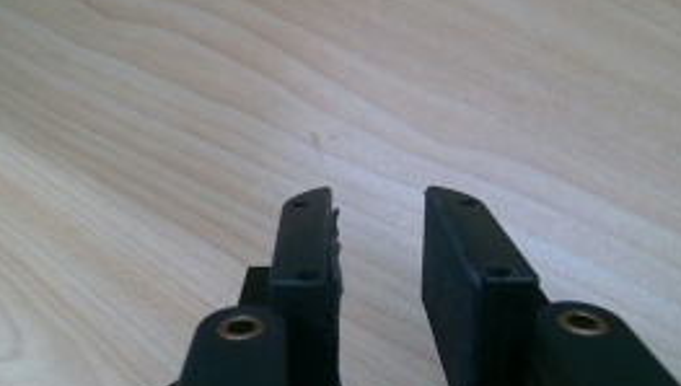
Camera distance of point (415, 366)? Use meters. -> about 0.156 meters
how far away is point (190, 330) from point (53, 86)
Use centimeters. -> about 10.3 centimeters
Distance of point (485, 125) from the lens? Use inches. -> about 7.4 inches
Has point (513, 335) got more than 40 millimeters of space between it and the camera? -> yes
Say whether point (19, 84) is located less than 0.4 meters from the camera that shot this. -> yes
